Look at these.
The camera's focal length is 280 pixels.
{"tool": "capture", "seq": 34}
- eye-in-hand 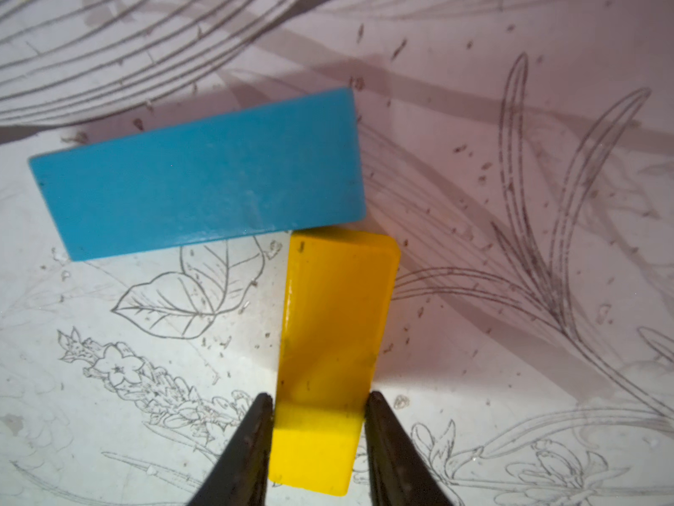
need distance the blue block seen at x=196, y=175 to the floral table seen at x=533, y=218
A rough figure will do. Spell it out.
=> ten centimetres
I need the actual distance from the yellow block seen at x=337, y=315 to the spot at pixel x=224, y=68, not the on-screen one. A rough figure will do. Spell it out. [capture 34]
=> seven centimetres
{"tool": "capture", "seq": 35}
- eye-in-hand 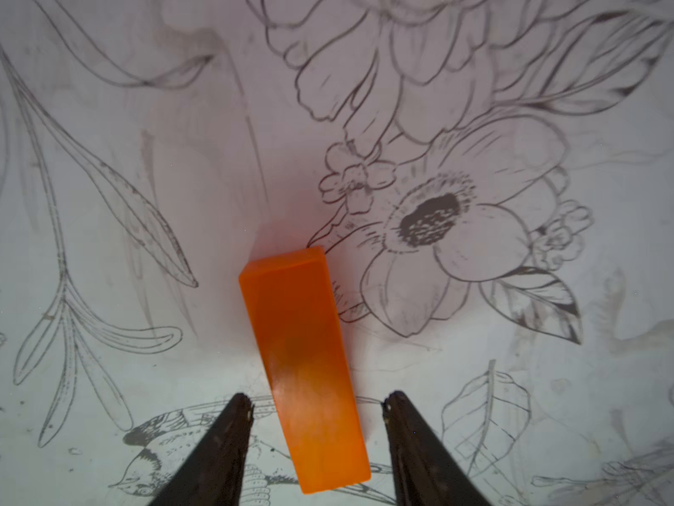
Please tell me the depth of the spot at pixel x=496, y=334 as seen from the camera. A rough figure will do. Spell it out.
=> twelve centimetres
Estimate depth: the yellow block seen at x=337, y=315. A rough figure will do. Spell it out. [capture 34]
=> eight centimetres
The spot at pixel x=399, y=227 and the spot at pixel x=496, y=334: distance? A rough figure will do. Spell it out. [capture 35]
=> six centimetres
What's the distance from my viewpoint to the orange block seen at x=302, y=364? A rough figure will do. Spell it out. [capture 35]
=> ten centimetres
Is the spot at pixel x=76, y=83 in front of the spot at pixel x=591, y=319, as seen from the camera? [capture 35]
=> yes
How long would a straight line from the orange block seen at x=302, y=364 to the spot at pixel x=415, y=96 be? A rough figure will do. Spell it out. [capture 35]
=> nine centimetres
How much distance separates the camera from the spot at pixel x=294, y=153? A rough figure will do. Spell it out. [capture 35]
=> nine centimetres
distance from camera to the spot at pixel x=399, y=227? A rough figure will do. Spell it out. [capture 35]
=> ten centimetres
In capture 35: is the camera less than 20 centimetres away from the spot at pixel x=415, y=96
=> yes
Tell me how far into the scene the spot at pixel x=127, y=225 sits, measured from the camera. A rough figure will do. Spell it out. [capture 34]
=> eight centimetres
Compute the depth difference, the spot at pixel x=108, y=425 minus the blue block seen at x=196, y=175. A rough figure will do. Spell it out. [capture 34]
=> five centimetres
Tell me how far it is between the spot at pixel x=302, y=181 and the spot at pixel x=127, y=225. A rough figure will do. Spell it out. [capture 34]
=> five centimetres
